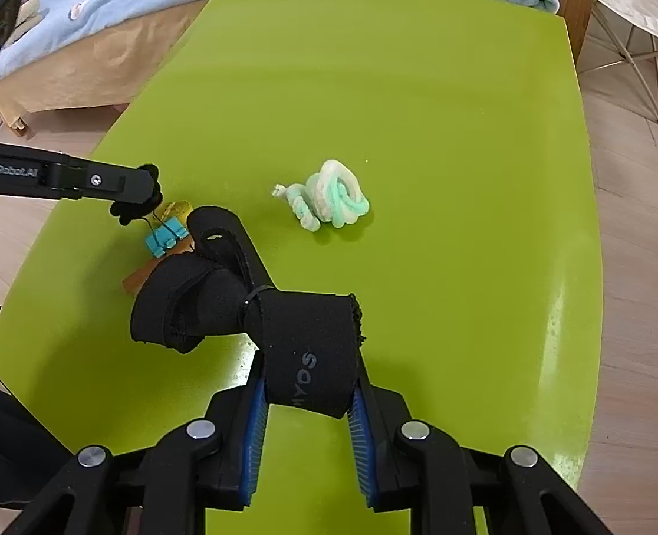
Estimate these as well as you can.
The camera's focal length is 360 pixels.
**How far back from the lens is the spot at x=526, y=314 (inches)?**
6.9 inches

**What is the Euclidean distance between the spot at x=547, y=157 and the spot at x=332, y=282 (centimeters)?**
18.0 centimeters

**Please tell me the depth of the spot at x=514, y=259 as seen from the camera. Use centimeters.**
18.9 centimeters

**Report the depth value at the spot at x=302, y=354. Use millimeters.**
99 millimeters

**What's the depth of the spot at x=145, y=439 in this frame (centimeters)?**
16.7 centimeters

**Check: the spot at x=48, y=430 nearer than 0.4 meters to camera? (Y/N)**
Y

